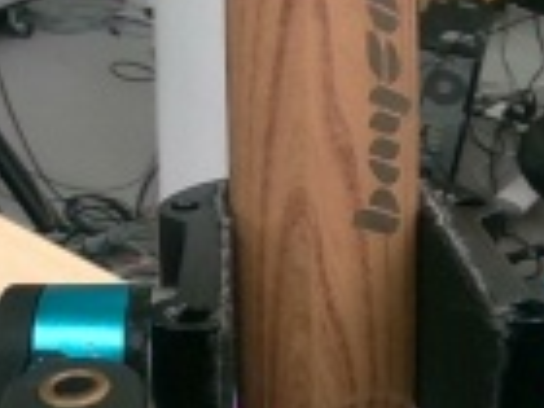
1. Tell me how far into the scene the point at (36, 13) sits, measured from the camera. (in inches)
Approximately 103.1 inches.
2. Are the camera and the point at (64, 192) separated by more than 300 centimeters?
no
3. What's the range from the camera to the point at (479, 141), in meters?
Estimated at 2.127 meters.
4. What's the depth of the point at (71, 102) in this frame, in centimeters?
The point at (71, 102) sits about 217.4 centimeters away.
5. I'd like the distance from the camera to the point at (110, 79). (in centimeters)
Roughly 229.3 centimeters from the viewpoint.
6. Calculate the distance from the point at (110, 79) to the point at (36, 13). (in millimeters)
Somewhere around 509 millimeters.
